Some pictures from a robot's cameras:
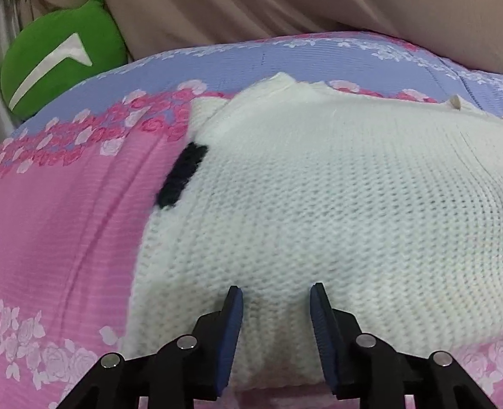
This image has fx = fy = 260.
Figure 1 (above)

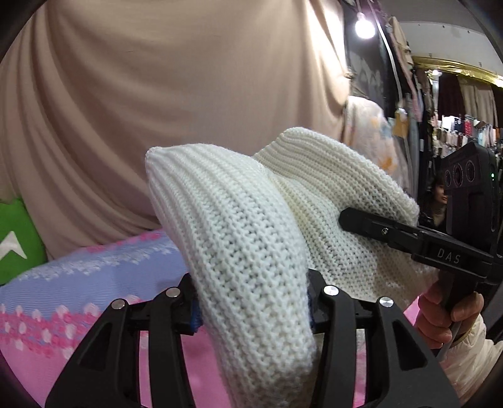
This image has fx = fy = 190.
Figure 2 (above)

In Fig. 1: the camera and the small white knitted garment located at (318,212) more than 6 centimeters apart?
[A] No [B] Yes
[B]
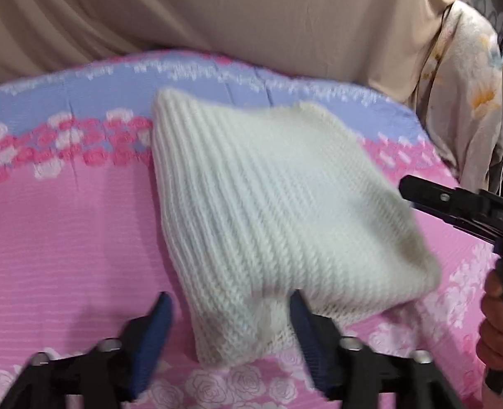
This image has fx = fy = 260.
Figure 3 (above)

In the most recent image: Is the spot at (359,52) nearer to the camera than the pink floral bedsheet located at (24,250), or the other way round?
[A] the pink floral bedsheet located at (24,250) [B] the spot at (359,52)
[A]
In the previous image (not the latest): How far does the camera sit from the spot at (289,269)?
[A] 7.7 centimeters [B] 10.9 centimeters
[A]
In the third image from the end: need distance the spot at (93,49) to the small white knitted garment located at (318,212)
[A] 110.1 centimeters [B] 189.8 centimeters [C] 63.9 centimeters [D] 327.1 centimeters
[C]
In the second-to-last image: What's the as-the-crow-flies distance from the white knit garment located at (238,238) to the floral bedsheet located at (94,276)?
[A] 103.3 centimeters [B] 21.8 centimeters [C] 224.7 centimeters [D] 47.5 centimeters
[D]
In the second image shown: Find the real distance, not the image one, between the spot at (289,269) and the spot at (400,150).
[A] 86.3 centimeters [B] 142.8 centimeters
[A]
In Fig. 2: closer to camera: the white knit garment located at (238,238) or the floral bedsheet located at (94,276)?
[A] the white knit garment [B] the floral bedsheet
[A]
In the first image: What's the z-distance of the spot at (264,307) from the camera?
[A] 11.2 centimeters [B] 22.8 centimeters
[A]
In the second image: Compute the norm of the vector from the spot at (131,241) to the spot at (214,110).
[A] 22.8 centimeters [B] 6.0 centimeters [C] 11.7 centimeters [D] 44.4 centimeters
[D]
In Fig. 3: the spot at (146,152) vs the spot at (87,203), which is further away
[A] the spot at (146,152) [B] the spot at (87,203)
[A]
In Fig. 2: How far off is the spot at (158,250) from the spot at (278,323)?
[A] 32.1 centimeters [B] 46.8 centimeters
[B]
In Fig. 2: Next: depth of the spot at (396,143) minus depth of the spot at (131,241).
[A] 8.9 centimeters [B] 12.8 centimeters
[B]
